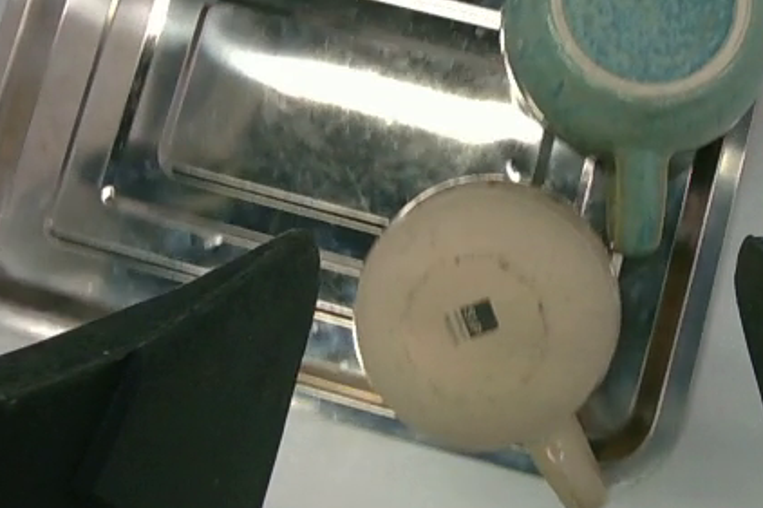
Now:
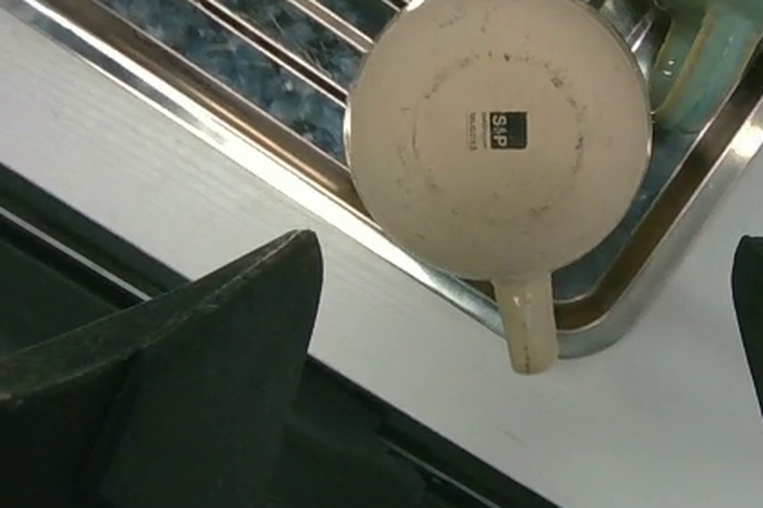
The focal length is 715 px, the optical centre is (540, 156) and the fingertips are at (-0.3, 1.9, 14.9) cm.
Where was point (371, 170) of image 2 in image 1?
[387, 388]
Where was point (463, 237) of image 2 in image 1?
[477, 419]
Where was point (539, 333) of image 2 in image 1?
[580, 476]
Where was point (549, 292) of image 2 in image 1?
[579, 432]
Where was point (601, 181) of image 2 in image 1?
[572, 333]
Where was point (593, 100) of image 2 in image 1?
[540, 269]
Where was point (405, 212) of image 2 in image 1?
[425, 414]
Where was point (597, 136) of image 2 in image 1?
[554, 297]
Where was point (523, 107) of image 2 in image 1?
[484, 294]
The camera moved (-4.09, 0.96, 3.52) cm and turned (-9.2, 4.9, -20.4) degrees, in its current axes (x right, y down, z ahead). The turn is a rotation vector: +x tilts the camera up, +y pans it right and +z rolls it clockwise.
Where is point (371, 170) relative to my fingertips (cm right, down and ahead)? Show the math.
Match in image 1: (387, 388)
Lens distortion: small
Corrected for the turn = (387, 388) rotated by (9.2, -4.9, 20.4) degrees = (277, 196)
Shift in x = 277 - 371 = -94 px
Pixels from centre = 277 - 540 = -263 px
Depth = (focal length · move right - pixels from centre · move ahead) / shift = (715 · (-4.09) - (-263) · 3.52) / (-94) = (-2924.35 - (-925.76)) / (-94) = -1998.59 / (-94) = 21.3 cm
Right of the camera = (x - centre x) · depth / focal length = (371 - 540) · 21.3 / 715 = -5.0 cm
Down from the camera = (y - centre y) · depth / focal length = (170 - 156) · 21.3 / 715 = 0.4 cm
From the fingertips = (right, down, depth) - fingertips = (-5.0, 0.4, 21.3) - (-0.3, 1.9, 14.9) = (-4.7, -1.5, 6.4) cm
Is that point where the fingertips would close? no
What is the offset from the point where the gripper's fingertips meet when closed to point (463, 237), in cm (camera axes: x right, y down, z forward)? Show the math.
Match in image 1: (477, 419)
Lens distortion: small
Corrected for the turn = (477, 419) rotated by (9.2, -4.9, 20.4) degrees = (354, 253)
Shift in x = 354 - 463 = -109 px
Pixels from centre = 354 - 540 = -186 px
Depth = (focal length · move right - pixels from centre · move ahead) / shift = (715 · (-4.09) - (-186) · 3.52) / (-109) = (-2924.35 - (-654.72)) / (-109) = -2269.63 / (-109) = 20.8 cm
Right of the camera = (x - centre x) · depth / focal length = (463 - 540) · 20.8 / 715 = -2.2 cm
Down from the camera = (y - centre y) · depth / focal length = (237 - 156) · 20.8 / 715 = 2.4 cm
From the fingertips = (right, down, depth) - fingertips = (-2.2, 2.4, 20.8) - (-0.3, 1.9, 14.9) = (-1.9, 0.5, 5.9) cm
Is that point where the fingertips would close? no
